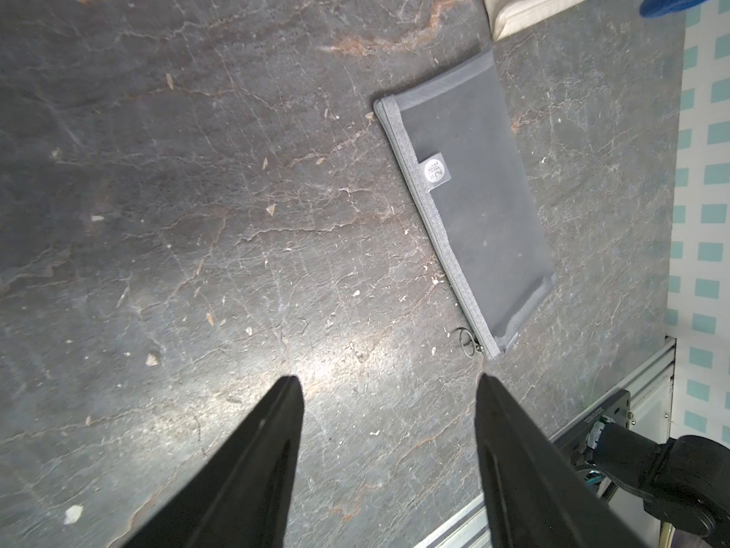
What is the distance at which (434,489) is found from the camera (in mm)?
274

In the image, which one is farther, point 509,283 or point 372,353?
point 509,283

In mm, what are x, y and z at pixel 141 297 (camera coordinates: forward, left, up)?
(160, 111, -10)

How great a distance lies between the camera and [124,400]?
0.16m

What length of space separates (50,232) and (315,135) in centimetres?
13.4

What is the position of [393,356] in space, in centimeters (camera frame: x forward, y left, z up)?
(23.7, -2.3, -5.9)

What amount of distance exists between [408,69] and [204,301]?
7.79 inches

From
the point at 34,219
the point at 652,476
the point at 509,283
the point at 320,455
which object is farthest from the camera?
the point at 652,476

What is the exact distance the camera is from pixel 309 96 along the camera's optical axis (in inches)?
7.34

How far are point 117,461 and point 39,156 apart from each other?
0.14 metres

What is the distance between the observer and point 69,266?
14.7 centimetres

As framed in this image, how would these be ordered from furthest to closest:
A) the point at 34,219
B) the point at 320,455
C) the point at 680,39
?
the point at 680,39 → the point at 320,455 → the point at 34,219

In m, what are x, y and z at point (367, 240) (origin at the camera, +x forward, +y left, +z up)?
(0.215, -0.003, 0.023)

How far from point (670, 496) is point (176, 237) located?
1.667 feet

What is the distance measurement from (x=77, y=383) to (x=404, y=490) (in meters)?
0.23

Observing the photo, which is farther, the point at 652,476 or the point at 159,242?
the point at 652,476

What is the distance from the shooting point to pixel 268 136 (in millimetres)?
178

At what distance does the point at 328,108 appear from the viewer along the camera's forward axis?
0.19m

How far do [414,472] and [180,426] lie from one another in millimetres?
184

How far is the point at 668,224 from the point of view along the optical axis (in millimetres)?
479

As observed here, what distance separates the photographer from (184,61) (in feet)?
0.51

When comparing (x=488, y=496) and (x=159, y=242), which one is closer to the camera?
(x=488, y=496)

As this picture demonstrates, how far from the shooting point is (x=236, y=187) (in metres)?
0.17
